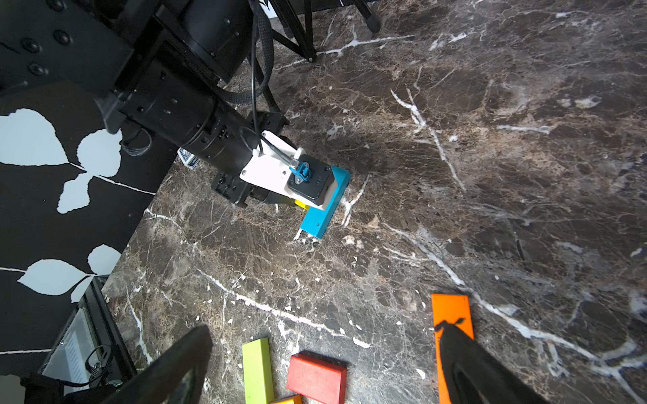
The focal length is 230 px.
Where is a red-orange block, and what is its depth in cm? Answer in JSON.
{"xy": [315, 377], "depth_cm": 22.9}
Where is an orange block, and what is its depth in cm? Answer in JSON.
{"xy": [450, 306], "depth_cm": 19.8}
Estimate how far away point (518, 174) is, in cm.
21.8
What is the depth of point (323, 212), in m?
0.288
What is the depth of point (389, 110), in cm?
30.9
